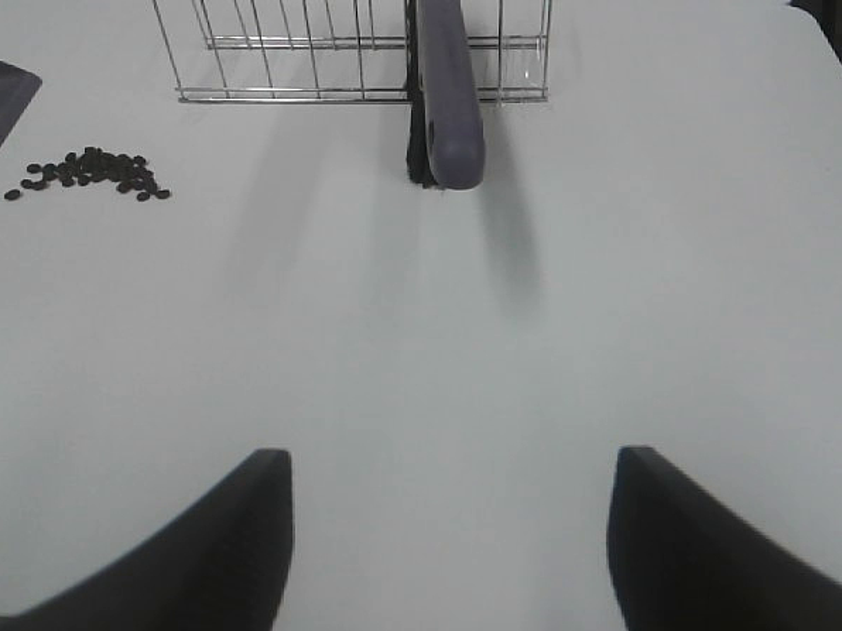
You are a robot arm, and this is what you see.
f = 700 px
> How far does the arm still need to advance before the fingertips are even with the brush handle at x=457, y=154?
~24.2 cm
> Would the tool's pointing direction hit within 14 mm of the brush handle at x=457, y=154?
no
